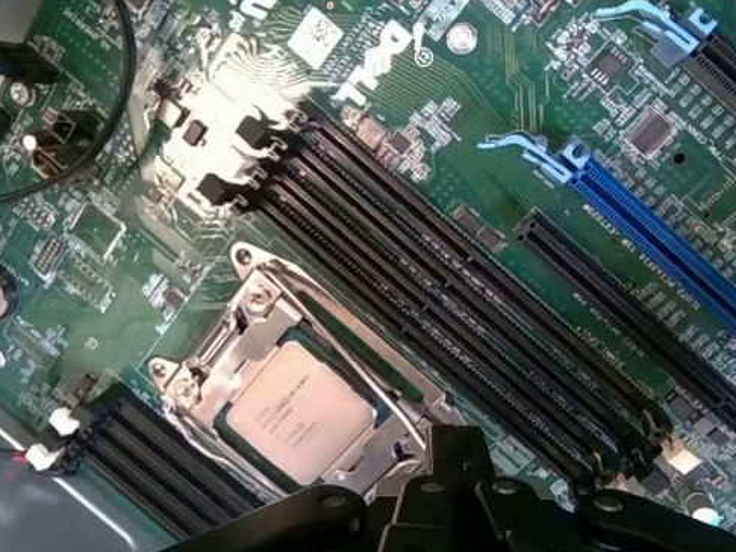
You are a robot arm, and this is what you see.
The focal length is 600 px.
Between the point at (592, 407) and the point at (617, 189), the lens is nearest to the point at (617, 189).
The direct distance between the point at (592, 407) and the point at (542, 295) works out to 3.8 centimeters.
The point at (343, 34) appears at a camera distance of 16.8 centimeters.
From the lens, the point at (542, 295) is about 17.3 centimeters away.
